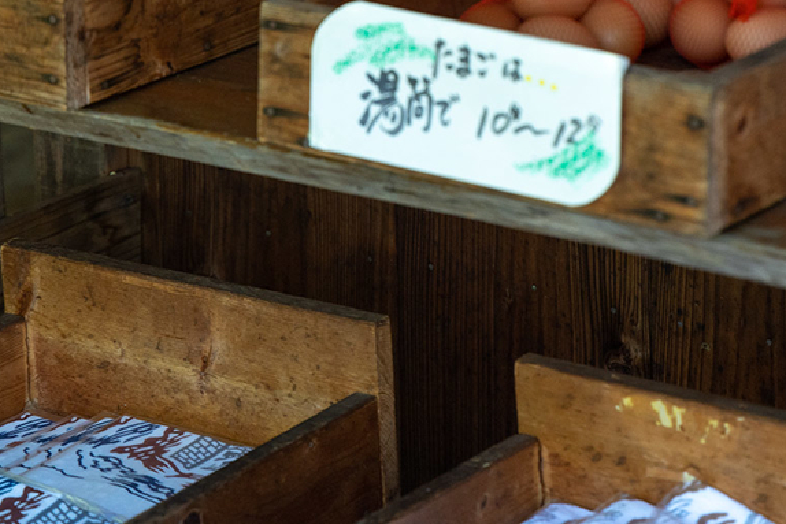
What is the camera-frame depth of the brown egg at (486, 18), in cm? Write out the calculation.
Opposite edges: (467, 10), (521, 22)
True size parallel to the image plane ≈ 3.0 cm
Size in pixels = √((521 − 467)² + (22 − 10)²) = 55 px
Focal length ≈ 3770 px
Distance from the camera = focal length × true size ÷ size in pixels = 3770 × 3.0 ÷ 55 = 205.6 cm
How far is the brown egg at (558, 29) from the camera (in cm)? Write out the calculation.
Opposite edges: (518, 26), (598, 42)
True size parallel to the image plane ≈ 4.4 cm
Size in pixels = √((598 − 518)² + (42 − 26)²) = 82 px
Distance from the camera = focal length × true size ÷ size in pixels = 3770 × 4.4 ÷ 82 = 202.3 cm
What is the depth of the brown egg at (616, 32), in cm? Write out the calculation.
Opposite edges: (589, 7), (642, 49)
True size parallel to the image plane ≈ 3.7 cm
Size in pixels = √((642 − 589)² + (49 − 7)²) = 68 px
Distance from the camera = focal length × true size ÷ size in pixels = 3770 × 3.7 ÷ 68 = 205.1 cm
